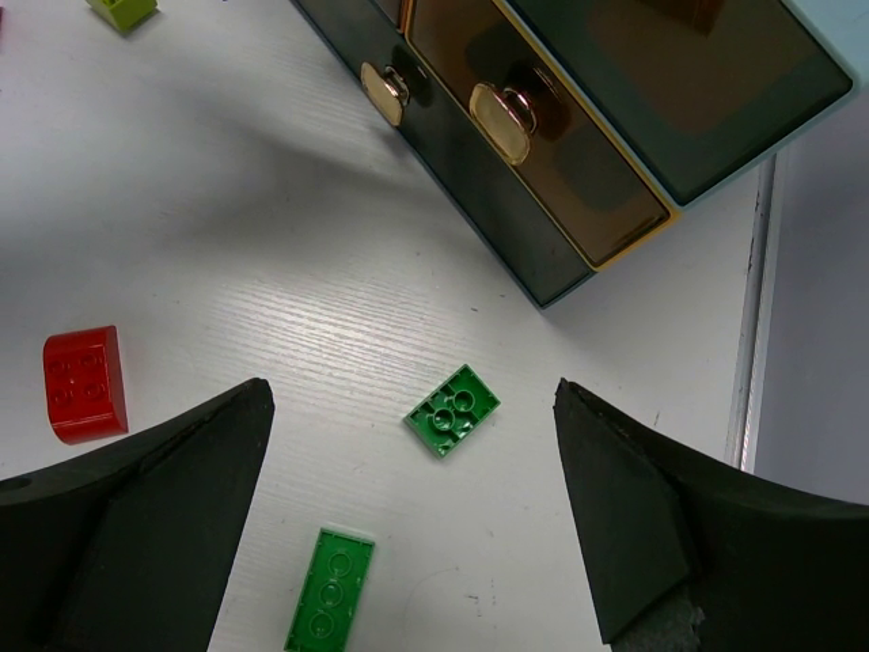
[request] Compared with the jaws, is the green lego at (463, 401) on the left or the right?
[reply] right
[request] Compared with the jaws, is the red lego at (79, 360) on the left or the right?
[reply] left
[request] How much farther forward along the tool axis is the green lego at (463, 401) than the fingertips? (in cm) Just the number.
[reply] 8.8
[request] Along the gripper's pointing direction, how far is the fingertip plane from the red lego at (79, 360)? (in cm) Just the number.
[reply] 8.6
